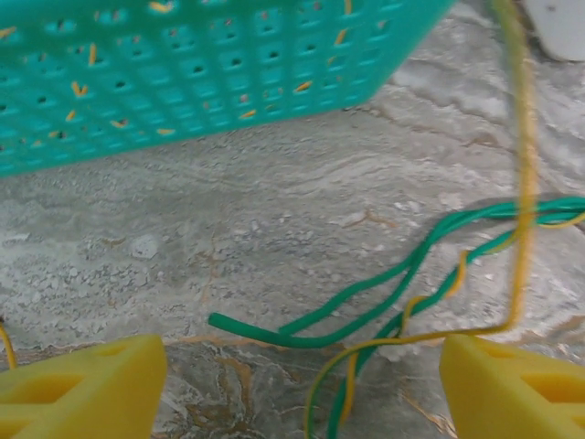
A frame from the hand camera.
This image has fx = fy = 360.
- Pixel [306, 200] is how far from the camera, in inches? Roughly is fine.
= 6
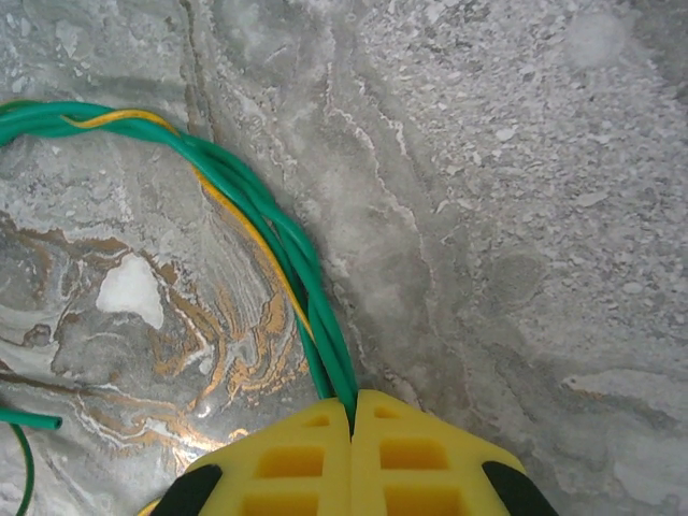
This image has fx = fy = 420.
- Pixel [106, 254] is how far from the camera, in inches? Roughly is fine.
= 5
